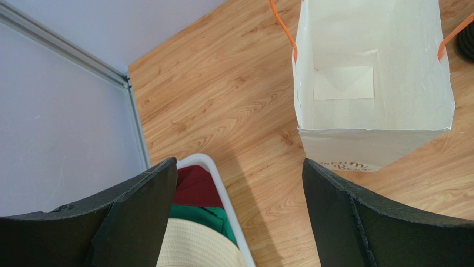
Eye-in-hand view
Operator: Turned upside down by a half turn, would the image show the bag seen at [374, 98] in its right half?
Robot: no
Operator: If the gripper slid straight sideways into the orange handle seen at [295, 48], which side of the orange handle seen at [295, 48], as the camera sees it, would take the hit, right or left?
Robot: left
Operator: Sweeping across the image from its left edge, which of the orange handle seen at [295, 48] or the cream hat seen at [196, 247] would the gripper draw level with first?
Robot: the cream hat
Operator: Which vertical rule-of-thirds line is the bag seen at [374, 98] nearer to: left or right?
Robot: right
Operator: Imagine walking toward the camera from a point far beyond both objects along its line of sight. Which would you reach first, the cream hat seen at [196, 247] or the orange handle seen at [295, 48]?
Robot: the cream hat
